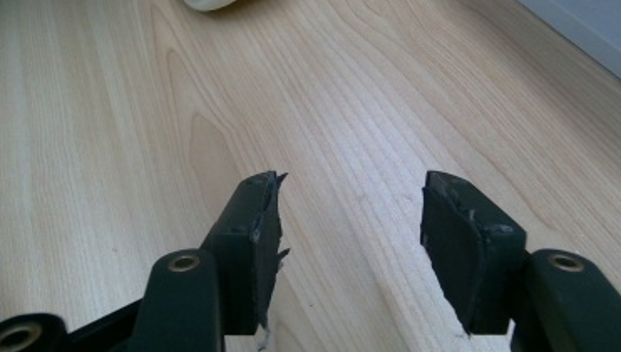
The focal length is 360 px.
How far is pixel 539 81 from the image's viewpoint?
0.191 metres

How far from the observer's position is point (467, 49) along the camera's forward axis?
20.7cm

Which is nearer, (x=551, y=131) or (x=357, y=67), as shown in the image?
(x=551, y=131)

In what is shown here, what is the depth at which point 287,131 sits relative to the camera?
0.664ft

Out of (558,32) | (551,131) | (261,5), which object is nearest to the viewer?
(551,131)

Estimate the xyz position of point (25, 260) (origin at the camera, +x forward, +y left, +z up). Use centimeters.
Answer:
(19.4, 14.9, -4.5)

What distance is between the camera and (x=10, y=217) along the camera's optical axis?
8.15 inches

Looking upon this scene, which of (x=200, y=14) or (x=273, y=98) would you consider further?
(x=200, y=14)

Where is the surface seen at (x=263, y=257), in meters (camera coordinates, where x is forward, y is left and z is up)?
(0.078, 0.010, -0.017)

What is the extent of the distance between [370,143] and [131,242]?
13.4cm

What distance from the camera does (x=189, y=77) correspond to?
9.08 inches

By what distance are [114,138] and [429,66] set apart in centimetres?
18.9

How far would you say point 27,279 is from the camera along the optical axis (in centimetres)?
18.9

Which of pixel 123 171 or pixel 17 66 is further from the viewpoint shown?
pixel 17 66

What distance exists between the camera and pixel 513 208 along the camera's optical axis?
0.541 feet

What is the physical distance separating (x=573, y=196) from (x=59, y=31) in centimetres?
34.3

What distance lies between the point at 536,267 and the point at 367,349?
0.102 metres

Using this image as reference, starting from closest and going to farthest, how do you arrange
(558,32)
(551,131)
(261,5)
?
(551,131) < (558,32) < (261,5)

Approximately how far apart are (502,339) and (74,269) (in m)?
0.204

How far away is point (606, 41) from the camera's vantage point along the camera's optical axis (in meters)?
0.182

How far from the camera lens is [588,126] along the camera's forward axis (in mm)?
176

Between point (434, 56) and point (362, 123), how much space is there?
0.061 meters

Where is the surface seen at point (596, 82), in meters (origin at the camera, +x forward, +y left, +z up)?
(0.186, -0.151, 0.049)
